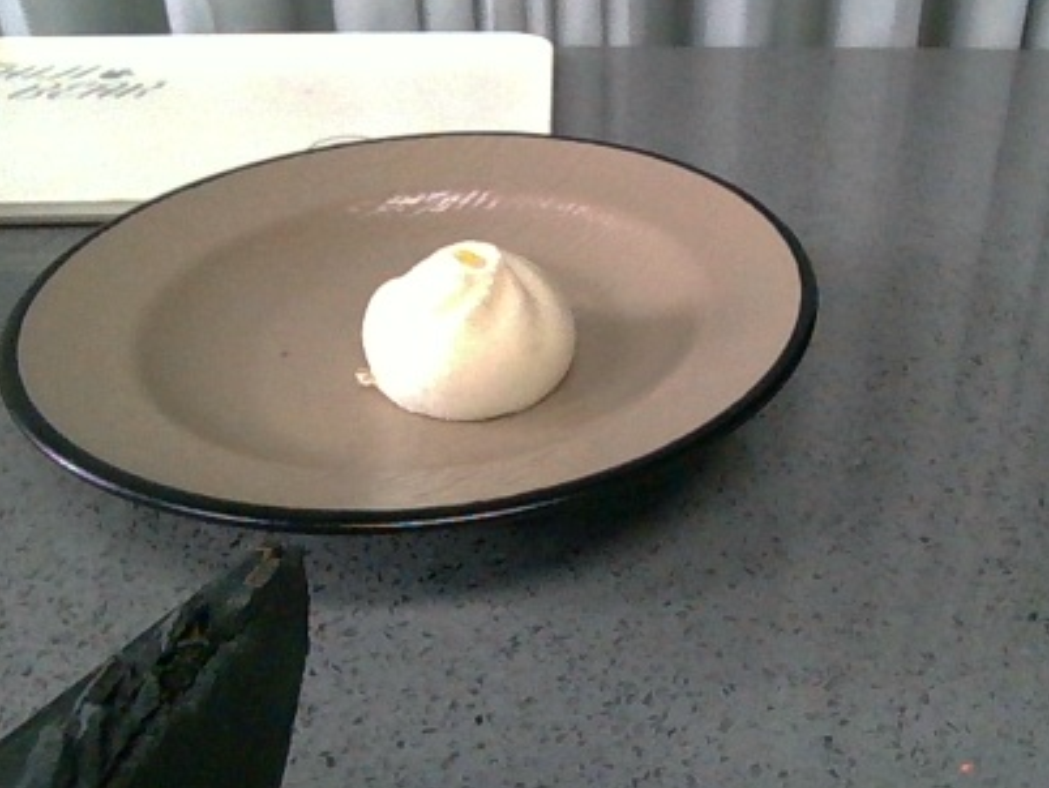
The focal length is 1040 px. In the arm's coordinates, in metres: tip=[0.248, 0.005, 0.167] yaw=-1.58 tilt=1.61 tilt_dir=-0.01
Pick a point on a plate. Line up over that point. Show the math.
Plate: at (183, 356)
Going straight down, the gripper lands: below the picture
Offset right in the picture ≈ -0.140 m
Offset up in the picture ≈ 0.188 m
Picture right, in the arm's axes = (cos(yaw), sin(yaw)) = (cos(-1.58), sin(-1.58)) = (-0.009, -1.000)
Picture up, in the arm's axes = (-sin(yaw), cos(yaw)) = (1.000, -0.009)
Move = offset right · picture right + offset up · picture up = -0.140 · (-0.009, -1.000) + 0.188 · (1.000, -0.009) = (0.189, 0.138) m
Target = tip + move = (0.248, 0.005) + (0.189, 0.138) = (0.437, 0.143) m
Distance to move = √(0.189² + 0.138²) = 0.234 m
Already lined up (within 0.02 m)? 0.234 ≥ 0.02, so no
